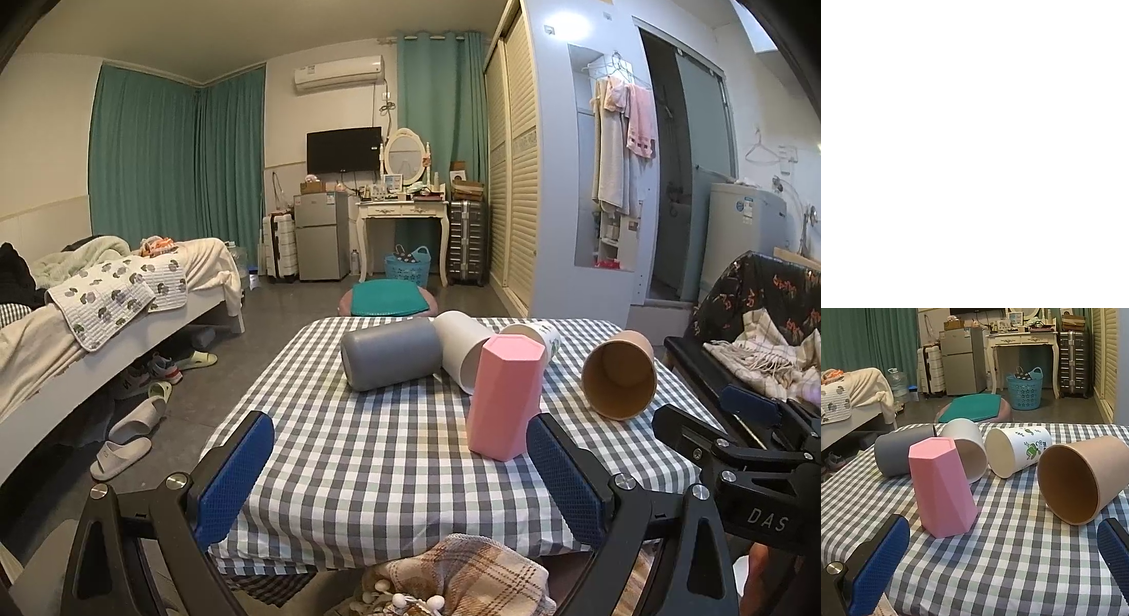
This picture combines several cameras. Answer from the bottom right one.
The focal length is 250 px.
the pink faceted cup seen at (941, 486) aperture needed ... 0.056 m
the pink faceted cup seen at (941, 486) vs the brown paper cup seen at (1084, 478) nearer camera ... the pink faceted cup
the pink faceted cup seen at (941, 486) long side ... 0.105 m
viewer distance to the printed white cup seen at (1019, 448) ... 0.319 m
